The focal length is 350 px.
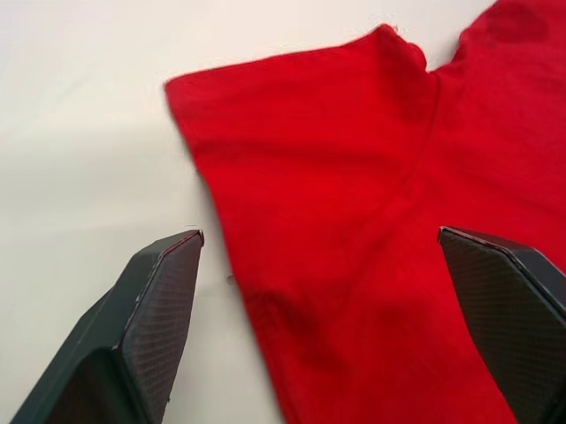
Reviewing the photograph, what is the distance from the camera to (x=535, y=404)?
6.2 centimetres

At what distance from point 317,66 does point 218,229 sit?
109mm

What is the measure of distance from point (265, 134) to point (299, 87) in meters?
0.04

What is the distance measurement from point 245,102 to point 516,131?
14.0 centimetres

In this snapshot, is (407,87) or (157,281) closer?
(157,281)

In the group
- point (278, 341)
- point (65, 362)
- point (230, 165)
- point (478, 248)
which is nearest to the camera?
point (65, 362)

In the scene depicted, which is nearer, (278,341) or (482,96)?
(278,341)

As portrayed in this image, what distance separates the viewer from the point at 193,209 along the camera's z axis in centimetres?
14.0

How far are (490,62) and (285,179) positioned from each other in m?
0.15

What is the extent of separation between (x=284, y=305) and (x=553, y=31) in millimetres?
237

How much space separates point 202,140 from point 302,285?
0.09 m

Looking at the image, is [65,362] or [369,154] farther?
[369,154]

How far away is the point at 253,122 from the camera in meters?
0.17

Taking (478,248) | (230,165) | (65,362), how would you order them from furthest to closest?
(230,165) → (478,248) → (65,362)

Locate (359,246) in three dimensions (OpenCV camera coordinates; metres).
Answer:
(0.028, 0.013, 0.128)

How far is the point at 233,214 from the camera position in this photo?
137 millimetres

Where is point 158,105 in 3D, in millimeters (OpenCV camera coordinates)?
(-63, -53, 174)

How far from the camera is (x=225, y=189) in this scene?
0.476 ft

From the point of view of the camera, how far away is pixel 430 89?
0.587ft

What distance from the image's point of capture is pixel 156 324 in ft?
0.22

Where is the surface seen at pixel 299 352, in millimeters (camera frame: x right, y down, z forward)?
(5, 44, 108)

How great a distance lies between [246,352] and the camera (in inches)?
4.26

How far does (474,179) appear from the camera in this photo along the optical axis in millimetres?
157
